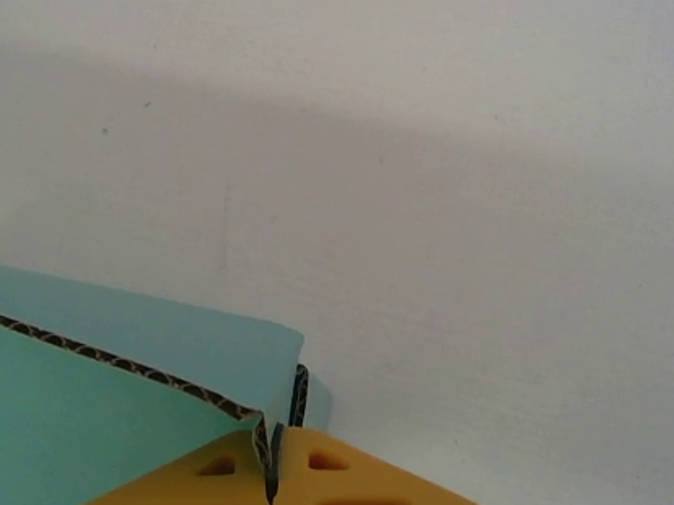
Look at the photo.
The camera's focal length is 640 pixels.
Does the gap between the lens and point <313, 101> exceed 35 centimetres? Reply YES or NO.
NO.
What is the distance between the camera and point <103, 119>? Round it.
Roughly 23 centimetres.
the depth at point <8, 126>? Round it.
Roughly 23 centimetres.
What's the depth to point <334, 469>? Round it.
Roughly 8 centimetres.
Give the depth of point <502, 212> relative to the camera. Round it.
Roughly 22 centimetres.
